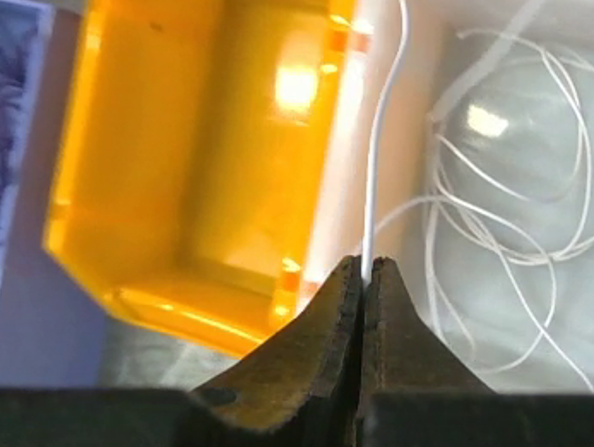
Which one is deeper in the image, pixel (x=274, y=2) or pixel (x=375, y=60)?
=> Pixel (x=274, y=2)
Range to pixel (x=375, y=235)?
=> 27.3 cm
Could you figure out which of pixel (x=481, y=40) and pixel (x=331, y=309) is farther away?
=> Pixel (x=481, y=40)
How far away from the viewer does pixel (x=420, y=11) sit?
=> 24.2 cm
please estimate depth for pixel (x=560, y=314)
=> 27.5 cm
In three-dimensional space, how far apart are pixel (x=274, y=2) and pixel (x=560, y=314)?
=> 19.7 cm
